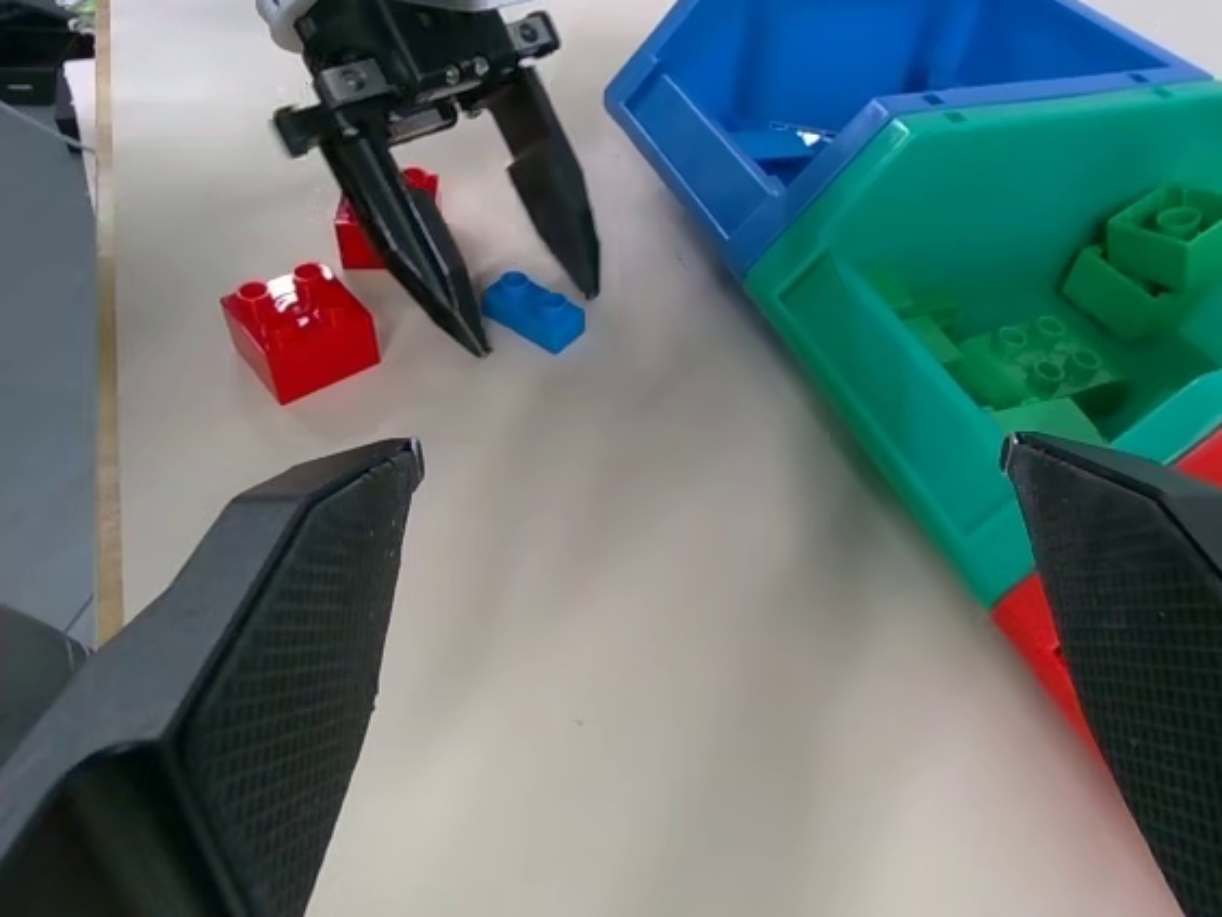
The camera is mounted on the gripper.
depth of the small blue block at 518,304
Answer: 11 inches.
